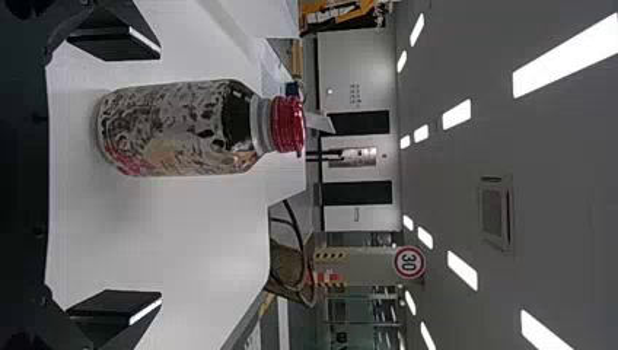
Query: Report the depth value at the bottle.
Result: Close to 19.2 cm.
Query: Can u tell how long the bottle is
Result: Around 13.3 cm, longest side.
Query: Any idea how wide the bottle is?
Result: About 6.0 cm across.
